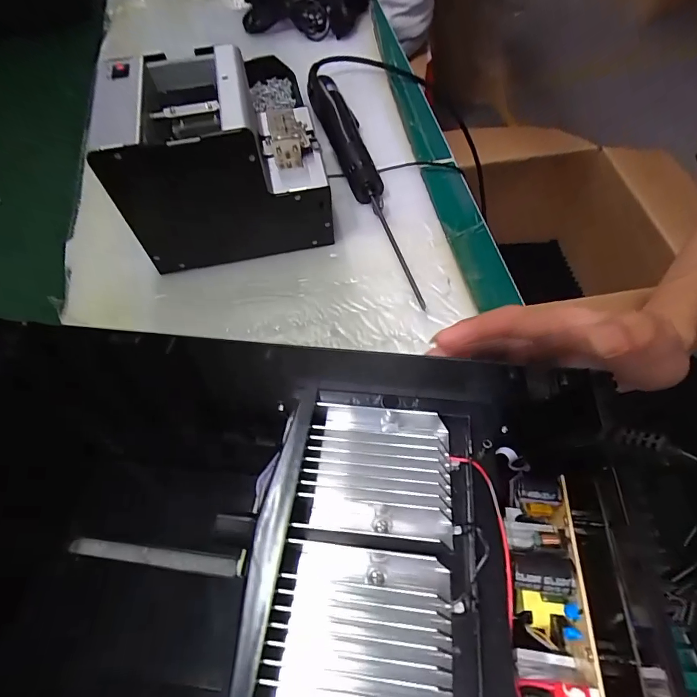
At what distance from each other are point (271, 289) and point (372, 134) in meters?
0.36

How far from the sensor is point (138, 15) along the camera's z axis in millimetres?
713

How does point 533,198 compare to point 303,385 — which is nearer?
point 303,385

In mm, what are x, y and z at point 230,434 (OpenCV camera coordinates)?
(-92, 66, 332)

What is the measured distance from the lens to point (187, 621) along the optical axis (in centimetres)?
27.5

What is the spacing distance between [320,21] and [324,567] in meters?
0.70

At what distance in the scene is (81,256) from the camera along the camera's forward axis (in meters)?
0.45

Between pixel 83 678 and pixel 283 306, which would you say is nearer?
pixel 83 678

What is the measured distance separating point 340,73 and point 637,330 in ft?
1.77

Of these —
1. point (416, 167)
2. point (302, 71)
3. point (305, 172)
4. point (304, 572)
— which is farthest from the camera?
point (302, 71)

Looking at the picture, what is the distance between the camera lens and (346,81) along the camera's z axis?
0.59m

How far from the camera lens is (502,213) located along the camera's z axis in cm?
107.5

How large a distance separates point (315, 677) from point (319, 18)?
2.459ft

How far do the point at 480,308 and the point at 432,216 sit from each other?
0.12 metres

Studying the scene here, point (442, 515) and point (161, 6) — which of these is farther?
point (161, 6)

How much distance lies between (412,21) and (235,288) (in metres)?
1.01

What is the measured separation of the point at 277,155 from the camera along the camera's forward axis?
0.40 metres

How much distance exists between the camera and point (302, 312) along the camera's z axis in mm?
404

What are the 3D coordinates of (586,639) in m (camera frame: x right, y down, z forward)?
(0.102, 0.125, 0.184)

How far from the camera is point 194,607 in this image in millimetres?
280

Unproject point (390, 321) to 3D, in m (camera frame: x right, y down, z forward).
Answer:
(0.039, -0.025, 0.397)

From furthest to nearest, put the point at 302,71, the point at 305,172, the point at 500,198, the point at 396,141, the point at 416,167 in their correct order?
1. the point at 500,198
2. the point at 302,71
3. the point at 396,141
4. the point at 416,167
5. the point at 305,172

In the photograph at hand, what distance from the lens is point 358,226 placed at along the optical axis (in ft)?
1.49
